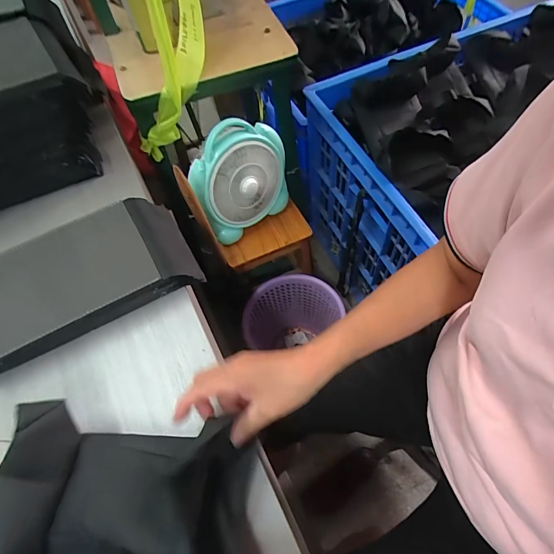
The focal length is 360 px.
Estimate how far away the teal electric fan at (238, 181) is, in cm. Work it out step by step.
Edges: (216, 124), (263, 218)
Actual size ≈ 23.4 cm
Size in pixels = √((263 - 216)² + (218 - 124)²) = 105 px
Depth = focal length × actual size / size in pixels = 360 × 23.4 / 105 = 80.2 cm
